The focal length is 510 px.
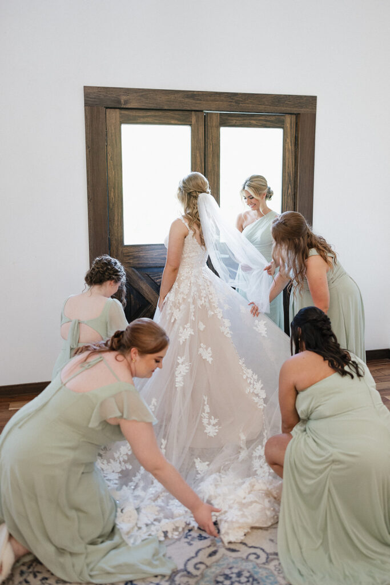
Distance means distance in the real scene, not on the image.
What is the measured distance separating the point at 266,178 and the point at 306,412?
2.59 m

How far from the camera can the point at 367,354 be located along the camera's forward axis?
4.71 metres

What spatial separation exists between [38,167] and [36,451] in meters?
2.44

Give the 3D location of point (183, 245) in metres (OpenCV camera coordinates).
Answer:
(-0.07, -0.28, 3.01)

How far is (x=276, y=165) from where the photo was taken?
13.8 feet

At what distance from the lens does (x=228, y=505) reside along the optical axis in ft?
7.30

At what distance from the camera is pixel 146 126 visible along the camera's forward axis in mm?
3838

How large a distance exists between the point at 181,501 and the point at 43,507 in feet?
1.61

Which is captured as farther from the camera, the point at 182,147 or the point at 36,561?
the point at 182,147

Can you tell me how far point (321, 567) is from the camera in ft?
5.98

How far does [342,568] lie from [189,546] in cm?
60

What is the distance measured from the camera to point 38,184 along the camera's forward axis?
3.69m

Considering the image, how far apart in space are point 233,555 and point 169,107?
3055 millimetres

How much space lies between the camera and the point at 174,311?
2914 mm

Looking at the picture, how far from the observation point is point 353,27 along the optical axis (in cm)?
420

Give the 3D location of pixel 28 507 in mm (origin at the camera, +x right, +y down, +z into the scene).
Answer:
(-588, 759, 1800)

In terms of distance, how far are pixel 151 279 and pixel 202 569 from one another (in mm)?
2391

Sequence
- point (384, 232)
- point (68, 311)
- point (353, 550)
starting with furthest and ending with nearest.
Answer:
point (384, 232) > point (68, 311) > point (353, 550)

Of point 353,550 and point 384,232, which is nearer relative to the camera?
point 353,550

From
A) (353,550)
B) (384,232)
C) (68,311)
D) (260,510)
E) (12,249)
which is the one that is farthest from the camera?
(384,232)

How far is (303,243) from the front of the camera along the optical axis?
2.72 meters

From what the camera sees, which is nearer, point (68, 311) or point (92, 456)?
point (92, 456)

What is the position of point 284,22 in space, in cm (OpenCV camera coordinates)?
(71, -212, 400)
